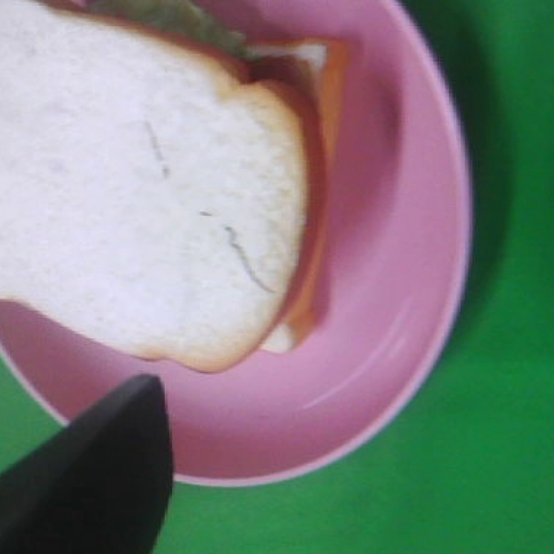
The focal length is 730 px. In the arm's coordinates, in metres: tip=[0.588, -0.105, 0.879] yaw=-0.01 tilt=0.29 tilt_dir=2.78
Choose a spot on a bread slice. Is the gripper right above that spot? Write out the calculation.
Bread slice: at (126, 181)
Going straight down, the gripper lands at: (472, 241)
Gap right in the picture ≈ -0.103 m
Gap up in the picture ≈ 0.016 m
Picture right, in the arm's axes = (cos(yaw), sin(yaw)) = (cos(-0.01), sin(-0.01)) = (1.000, -0.010)
Picture up, in the arm's axes = (-sin(yaw), cos(yaw)) = (0.010, 1.000)
Move = gap right × picture right + gap up × picture up = -0.103 × (1.000, -0.010) + 0.016 × (0.010, 1.000) = (-0.103, 0.017) m
Target = tip + move = (0.588, -0.105) + (-0.103, 0.017) = (0.485, -0.088) m
Length of the move = √((-0.103)² + 0.017²) = 0.104 m
Lined up (within 0.02 m)? 0.104 ≥ 0.02, so no
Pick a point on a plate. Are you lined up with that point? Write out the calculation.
Plate: at (271, 420)
Going straight down, the gripper lands at: (472, 241)
Gap right in the picture ≈ -0.075 m
Gap up in the picture ≈ -0.083 m
Picture right, in the arm's axes = (cos(yaw), sin(yaw)) = (cos(-0.01), sin(-0.01)) = (1.000, -0.010)
Picture up, in the arm's axes = (-sin(yaw), cos(yaw)) = (0.010, 1.000)
Move = gap right × picture right + gap up × picture up = -0.075 × (1.000, -0.010) + (-0.083) × (0.010, 1.000) = (-0.076, -0.082) m
Target = tip + move = (0.588, -0.105) + (-0.076, -0.082) = (0.512, -0.187) m
Length of the move = √((-0.076)² + (-0.082)²) = 0.112 m
Lined up (within 0.02 m)? 0.112 ≥ 0.02, so no
